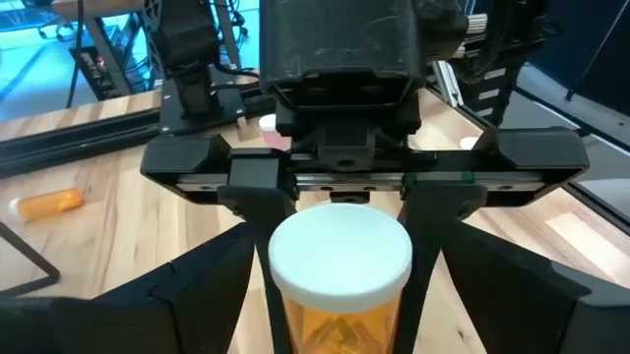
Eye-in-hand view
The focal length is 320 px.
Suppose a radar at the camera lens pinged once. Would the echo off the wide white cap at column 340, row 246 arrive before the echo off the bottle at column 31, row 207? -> Yes.
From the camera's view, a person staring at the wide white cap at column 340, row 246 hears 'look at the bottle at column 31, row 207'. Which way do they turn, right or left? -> Left.
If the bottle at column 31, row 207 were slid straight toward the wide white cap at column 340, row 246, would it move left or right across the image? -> Right.
